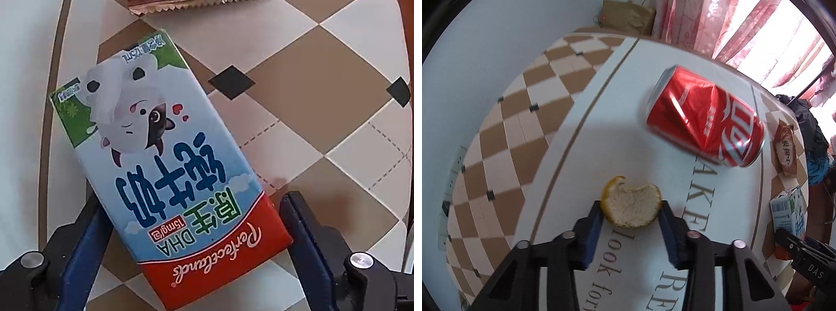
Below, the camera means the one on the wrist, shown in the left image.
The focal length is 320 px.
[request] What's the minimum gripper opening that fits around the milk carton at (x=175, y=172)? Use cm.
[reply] Something like 4.5 centimeters.
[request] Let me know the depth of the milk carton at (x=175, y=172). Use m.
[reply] 0.093 meters from the camera.
